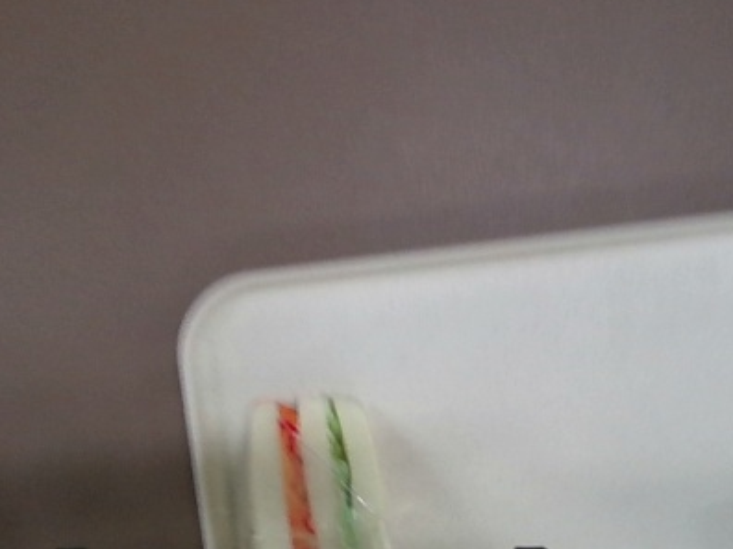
Q1. Depth to the spot at x=350, y=463, please.
A: 303 millimeters B: 432 millimeters
A1. A

Q2. Give the depth of the spot at x=271, y=315 relative to the camera.
A: 721 millimeters B: 207 millimeters C: 314 millimeters D: 476 millimeters
A2. C

Q3. Need depth of the spot at x=174, y=426 from the camera.
A: 315 millimeters B: 201 millimeters C: 771 millimeters D: 493 millimeters
A3. A

Q4. How far from the camera would you say the spot at x=461, y=228 is?
A: 66 millimeters B: 316 millimeters C: 144 millimeters
A4. B

Q5. I need to know: is the spot at x=23, y=222 over 200 millimeters from the camera?
A: No B: Yes
A5. B

Q6. For this image, determine the depth of the spot at x=293, y=457.
A: 300 millimeters B: 155 millimeters
A6. A

